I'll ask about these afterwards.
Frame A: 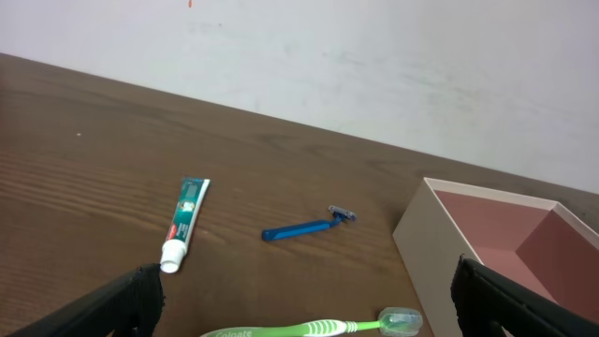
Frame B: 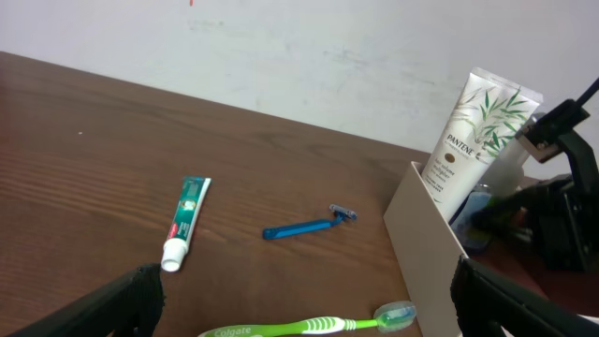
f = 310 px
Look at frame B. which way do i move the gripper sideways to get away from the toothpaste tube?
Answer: Right
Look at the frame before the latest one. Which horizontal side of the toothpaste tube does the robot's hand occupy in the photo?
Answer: Right
